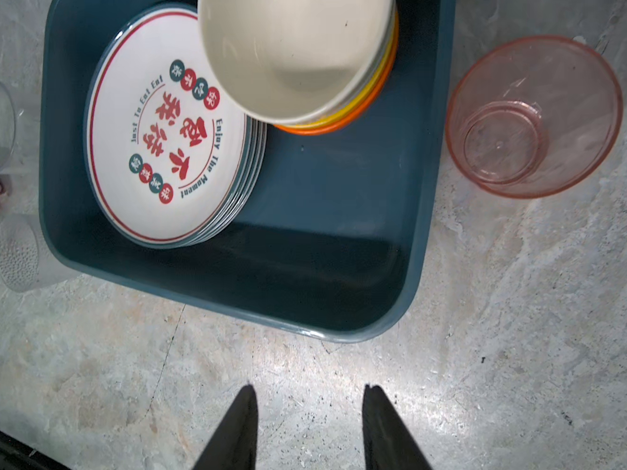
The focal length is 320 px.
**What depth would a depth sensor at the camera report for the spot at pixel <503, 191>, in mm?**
161mm

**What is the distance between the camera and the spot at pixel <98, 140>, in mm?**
314mm

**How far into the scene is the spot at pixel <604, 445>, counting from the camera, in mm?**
220mm

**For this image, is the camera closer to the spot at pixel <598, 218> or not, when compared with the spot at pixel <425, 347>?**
yes

